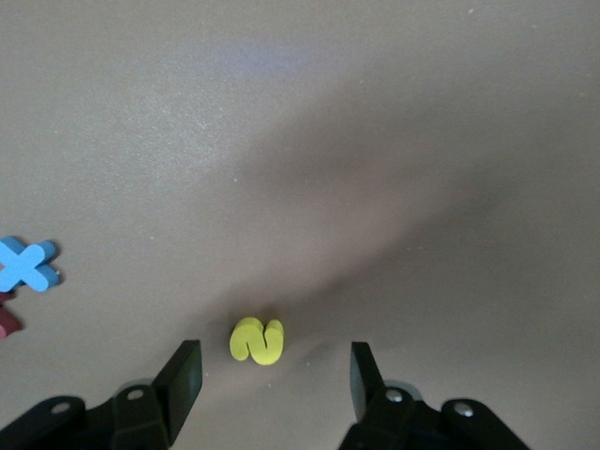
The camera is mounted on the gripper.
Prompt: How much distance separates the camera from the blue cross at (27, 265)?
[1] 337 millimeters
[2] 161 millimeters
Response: [2] 161 millimeters

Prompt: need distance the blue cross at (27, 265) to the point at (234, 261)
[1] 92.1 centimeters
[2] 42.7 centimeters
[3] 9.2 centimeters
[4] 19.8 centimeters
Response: [3] 9.2 centimeters

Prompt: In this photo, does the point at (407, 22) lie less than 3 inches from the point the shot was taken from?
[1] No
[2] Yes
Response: [1] No

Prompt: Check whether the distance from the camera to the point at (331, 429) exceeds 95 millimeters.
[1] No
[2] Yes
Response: [2] Yes

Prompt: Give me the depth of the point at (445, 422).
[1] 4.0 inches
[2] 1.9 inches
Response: [1] 4.0 inches

